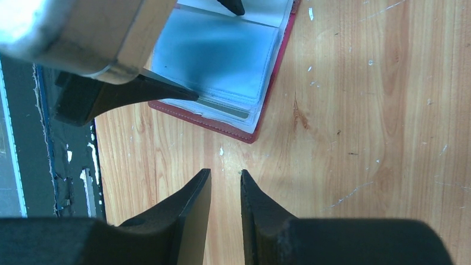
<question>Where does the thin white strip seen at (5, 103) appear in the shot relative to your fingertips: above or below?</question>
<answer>above</answer>
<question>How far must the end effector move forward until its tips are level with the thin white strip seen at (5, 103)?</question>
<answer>14.0 cm</answer>
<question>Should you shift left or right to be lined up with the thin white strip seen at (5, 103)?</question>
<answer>left</answer>
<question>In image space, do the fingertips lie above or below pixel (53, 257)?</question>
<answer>above</answer>
